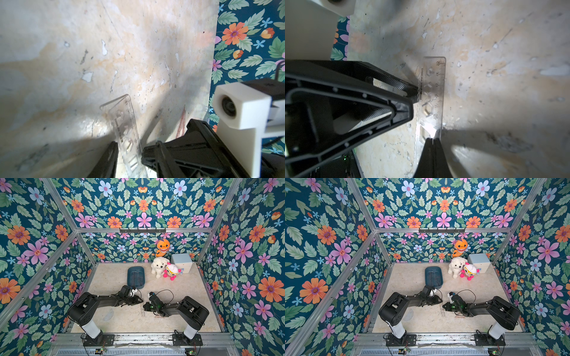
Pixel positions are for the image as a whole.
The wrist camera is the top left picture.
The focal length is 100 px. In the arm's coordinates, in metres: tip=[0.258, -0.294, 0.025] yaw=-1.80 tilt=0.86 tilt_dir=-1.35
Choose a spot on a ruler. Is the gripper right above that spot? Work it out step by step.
Ruler: pixel (123, 117)
Going straight down, the gripper lands at: (125, 137)
Gap right in the image ≈ -0.003 m
Gap up in the image ≈ 0.023 m
Image right, in the arm's axes = (cos(yaw), sin(yaw)) = (cos(-1.80), sin(-1.80)) = (-0.227, -0.974)
Image up, in the arm's axes = (-sin(yaw), cos(yaw)) = (0.974, -0.227)
Move = gap right · image right + gap up · image up = -0.003 · (-0.227, -0.974) + 0.023 · (0.974, -0.227) = (0.023, -0.002) m
Goal = tip + move = (0.258, -0.294) + (0.023, -0.002) = (0.281, -0.296) m
Length of the move = √(0.023² + (-0.002)²) = 0.023 m
Lined up (within 0.02 m)? 0.023 ≥ 0.02, so no
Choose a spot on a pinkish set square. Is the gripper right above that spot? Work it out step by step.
Pinkish set square: pixel (182, 123)
Going straight down, the gripper lands at: (125, 137)
Gap right in the image ≈ 0.182 m
Gap up in the image ≈ -0.049 m (measured in the arm's xy plane; from this camera angle, the point appears above the landing spot)
Image right, in the arm's axes = (cos(yaw), sin(yaw)) = (cos(-1.80), sin(-1.80)) = (-0.227, -0.974)
Image up, in the arm's axes = (-sin(yaw), cos(yaw)) = (0.974, -0.227)
Move = gap right · image right + gap up · image up = 0.182 · (-0.227, -0.974) + (-0.049) · (0.974, -0.227) = (-0.089, -0.166) m
Goal = tip + move = (0.258, -0.294) + (-0.089, -0.166) = (0.169, -0.460) m
Length of the move = √((-0.089)² + (-0.166)²) = 0.188 m
Lined up (within 0.02 m)? 0.188 ≥ 0.02, so no
